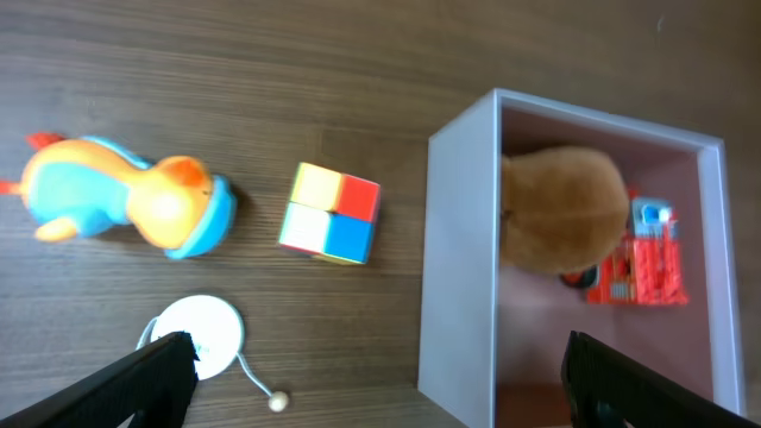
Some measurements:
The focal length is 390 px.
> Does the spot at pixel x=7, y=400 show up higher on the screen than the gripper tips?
no
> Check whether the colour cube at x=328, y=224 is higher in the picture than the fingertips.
yes
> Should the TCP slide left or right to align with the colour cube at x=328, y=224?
left
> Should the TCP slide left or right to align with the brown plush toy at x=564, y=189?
right
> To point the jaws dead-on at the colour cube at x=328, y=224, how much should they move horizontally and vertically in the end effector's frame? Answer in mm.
left: 29 mm, down: 31 mm
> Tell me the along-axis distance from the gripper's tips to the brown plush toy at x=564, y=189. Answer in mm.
roughly 152 mm
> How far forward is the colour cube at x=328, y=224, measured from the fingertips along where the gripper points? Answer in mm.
roughly 127 mm
